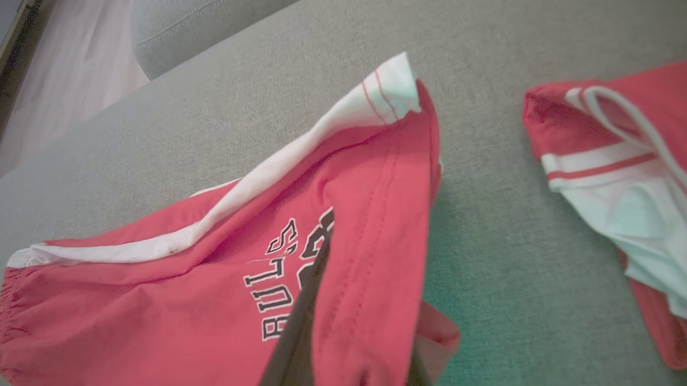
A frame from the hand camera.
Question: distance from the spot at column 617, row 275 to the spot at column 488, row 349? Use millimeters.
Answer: Just about 66 mm.

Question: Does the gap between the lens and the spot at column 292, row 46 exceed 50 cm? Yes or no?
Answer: no

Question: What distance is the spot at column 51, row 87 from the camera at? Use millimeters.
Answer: The camera is 1553 mm from the spot at column 51, row 87.

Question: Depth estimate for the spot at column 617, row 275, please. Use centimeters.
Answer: Approximately 11.1 cm.

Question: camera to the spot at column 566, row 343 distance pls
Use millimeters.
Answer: Approximately 110 mm.

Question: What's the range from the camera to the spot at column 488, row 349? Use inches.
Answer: Roughly 4.7 in from the viewpoint.

